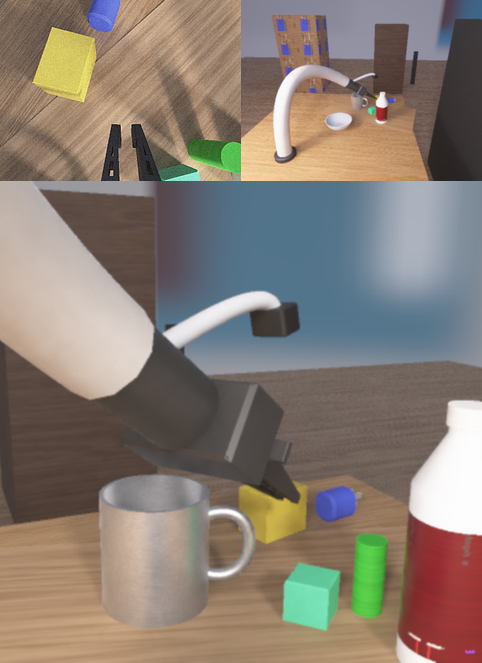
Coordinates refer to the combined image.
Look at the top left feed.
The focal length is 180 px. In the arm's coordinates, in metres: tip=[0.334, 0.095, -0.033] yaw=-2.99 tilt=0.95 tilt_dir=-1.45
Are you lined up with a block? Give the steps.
Block: pixel (66, 64)
Going straight down, the gripper lands at: (119, 128)
Gap right in the picture ≈ -0.049 m
Gap up in the picture ≈ 0.056 m
Picture right, in the arm's axes = (cos(yaw), sin(yaw)) = (cos(-2.99), sin(-2.99)) = (-0.989, -0.151)
Picture up, in the arm's axes = (-sin(yaw), cos(yaw)) = (0.151, -0.989)
Move = gap right * picture right + gap up * picture up = -0.049 * (-0.989, -0.151) + 0.056 * (0.151, -0.989) = (0.057, -0.048) m
Target = tip + move = (0.334, 0.095) + (0.057, -0.048) = (0.391, 0.047) m
Distance to move = sqrt(0.057^2 + (-0.048)^2) = 0.075 m
Lined up (within 0.02 m)? 0.075 >= 0.02, so no
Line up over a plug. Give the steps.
Plug: pixel (104, 9)
Going straight down, the gripper lands at: (119, 128)
Gap right in the picture ≈ -0.015 m
Gap up in the picture ≈ 0.124 m
Picture right, in the arm's axes = (cos(yaw), sin(yaw)) = (cos(-2.99), sin(-2.99)) = (-0.989, -0.151)
Picture up, in the arm's axes = (-sin(yaw), cos(yaw)) = (0.151, -0.989)
Move = gap right * picture right + gap up * picture up = -0.015 * (-0.989, -0.151) + 0.124 * (0.151, -0.989) = (0.034, -0.120) m
Target = tip + move = (0.334, 0.095) + (0.034, -0.120) = (0.368, -0.025) m
Distance to move = sqrt(0.034^2 + (-0.120)^2) = 0.125 m
Lined up before moving (within 0.02 m)? 0.125 >= 0.02, so no
